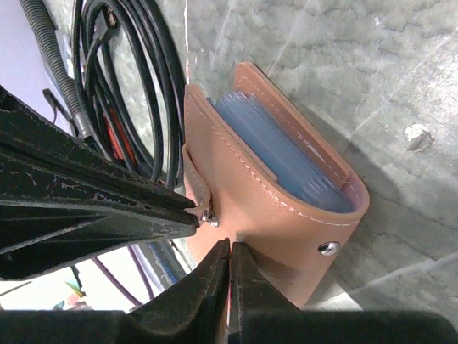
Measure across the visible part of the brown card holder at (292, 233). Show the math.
Actual size ~ 7.7 cm
Edges: (185, 119), (327, 270)
Apparent size = sqrt((327 - 185)**2 + (270 - 119)**2) = 207 px
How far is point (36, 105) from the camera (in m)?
0.68
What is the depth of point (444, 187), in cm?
8.5
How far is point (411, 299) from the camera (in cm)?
10.7
